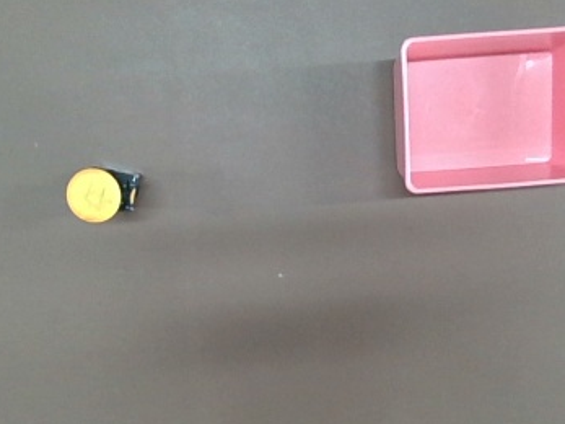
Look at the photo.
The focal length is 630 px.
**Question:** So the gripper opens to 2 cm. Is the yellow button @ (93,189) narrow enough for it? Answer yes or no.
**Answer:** No.

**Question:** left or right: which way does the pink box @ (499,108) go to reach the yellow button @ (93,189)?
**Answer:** Left.

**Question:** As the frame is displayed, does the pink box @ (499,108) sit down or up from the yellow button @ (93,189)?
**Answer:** Up.

